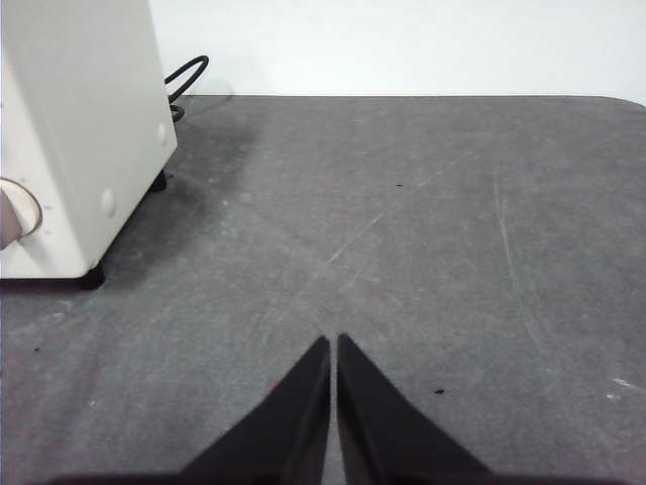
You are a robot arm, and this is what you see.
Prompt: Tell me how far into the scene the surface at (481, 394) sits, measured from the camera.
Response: 24.4 cm.

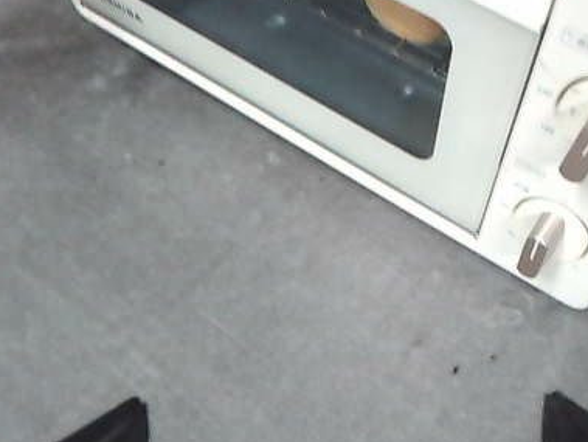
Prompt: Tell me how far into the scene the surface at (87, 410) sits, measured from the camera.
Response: 35.5 cm.

